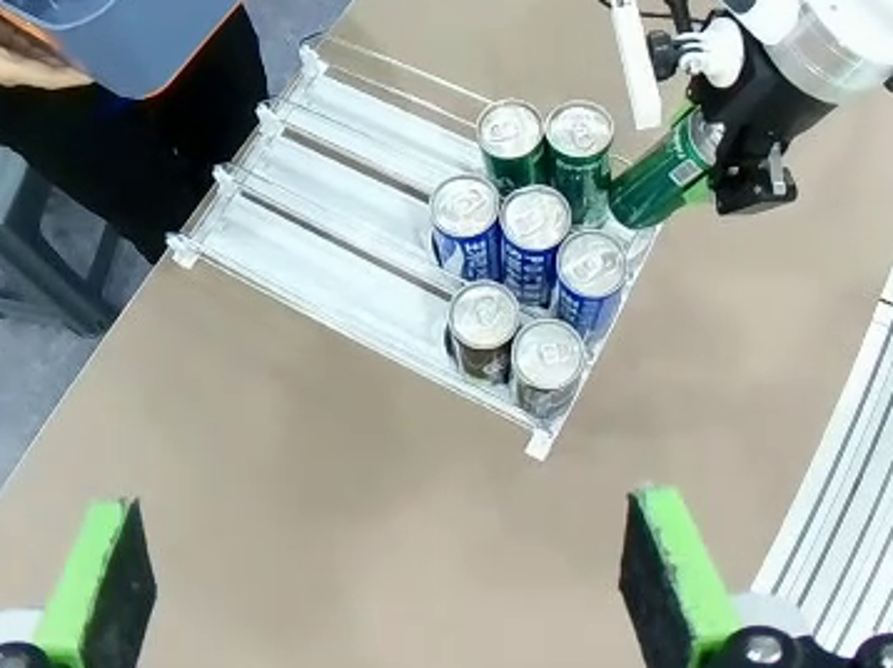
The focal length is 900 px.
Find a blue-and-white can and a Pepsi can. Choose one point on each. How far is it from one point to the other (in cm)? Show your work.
Blue-and-white can: at (592, 262), depth ≈ 61.9 cm
Pepsi can: at (465, 205), depth ≈ 65.2 cm
Gap across the image ≈ 9.7 cm
Depth gap = 65.2 - 61.9 = 3.3 cm
Distance = √(gap across the image² + depth gap²) = √(9.7² + 3.3²) = 10.2 cm
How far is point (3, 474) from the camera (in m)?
1.669
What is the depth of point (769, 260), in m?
0.750
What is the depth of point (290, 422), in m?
0.745
